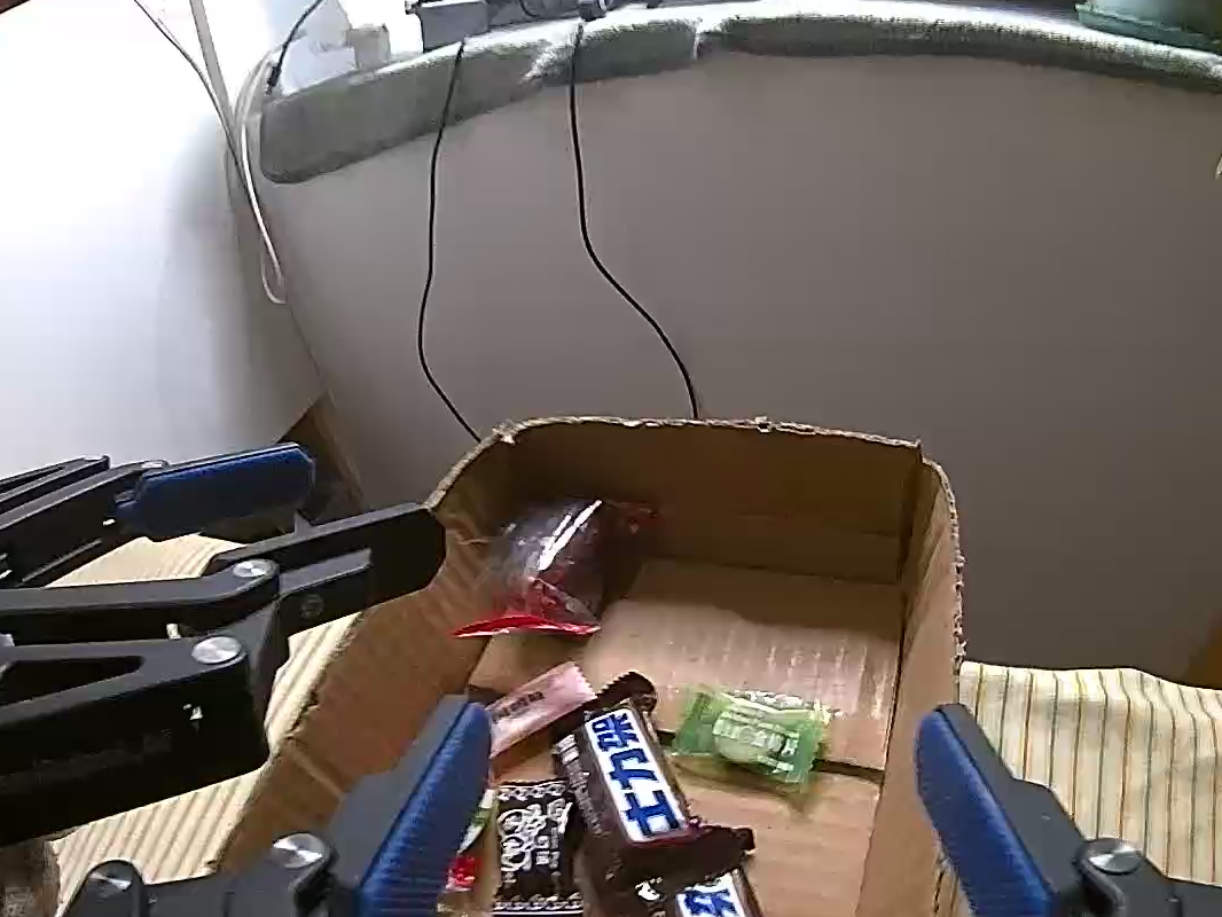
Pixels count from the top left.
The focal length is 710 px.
**Question:** To line the pink wrapper up horizontally with the pale green candy at pixel (x=752, y=733) in the image, which way should it slide, right or left?
A: right
B: left
**Answer:** A: right

**Question:** With the photo rotated by one half turn, is the pale green candy at pixel (x=752, y=733) to the left or right of the pink wrapper?
A: left
B: right
**Answer:** A: left

**Question:** Suppose a robot must pull the striped yellow cloth at pixel (x=1153, y=778), not push it, so it lines up with the image centre. Which side of the striped yellow cloth at pixel (x=1153, y=778) should the gripper hold, left or right?
A: left
B: right
**Answer:** A: left

